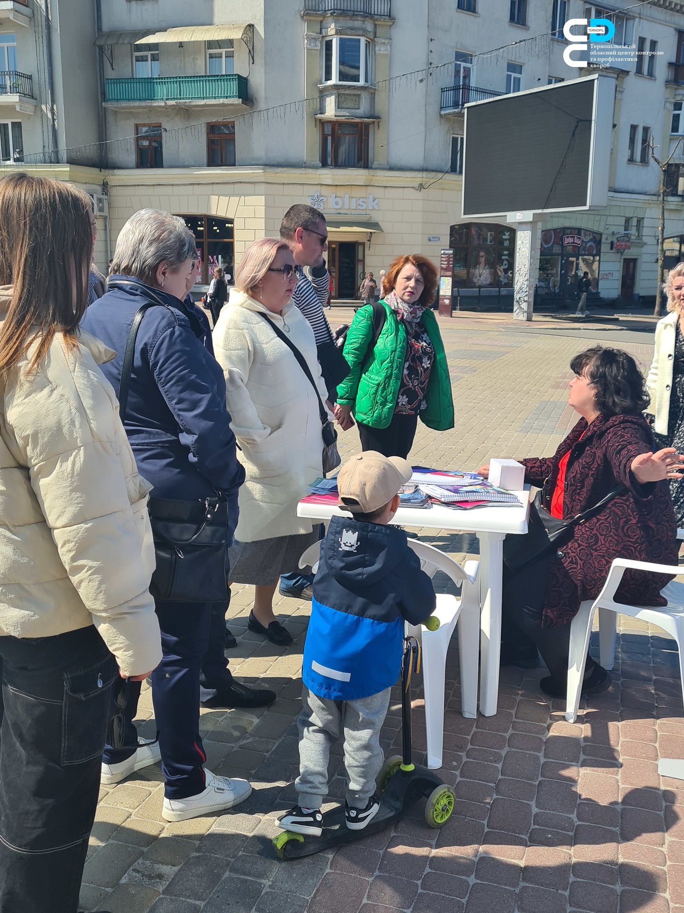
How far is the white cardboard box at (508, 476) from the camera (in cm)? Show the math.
Endpoints: (488, 474), (524, 474)
Physical span ≈ 16.5 cm
Span in pixels = 524 - 488 = 36 px
Focal length ≈ 810 px
Depth = focal length × physical span / span in pixels = 810 × 16.5 / 36 = 371.2 cm
